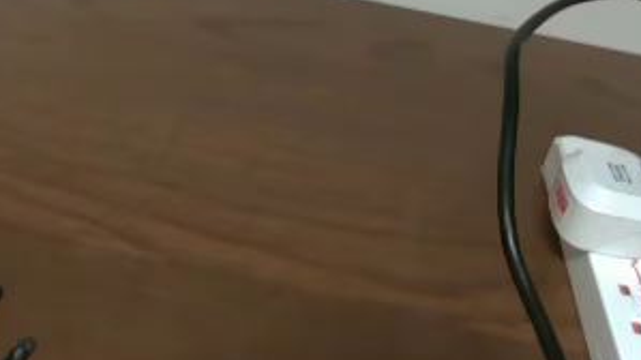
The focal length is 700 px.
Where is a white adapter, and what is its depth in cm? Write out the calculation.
Pixel: (629, 215)
Edges: (605, 254), (638, 156)
Apparent span = √((638 - 605)² + (254 - 156)²) = 103 px
True span ≈ 5.0 cm
Depth = focal length × true span / apparent span = 700 × 5.0 / 103 = 34.0 cm
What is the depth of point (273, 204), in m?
0.37
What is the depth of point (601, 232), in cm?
33.3
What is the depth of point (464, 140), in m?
0.44
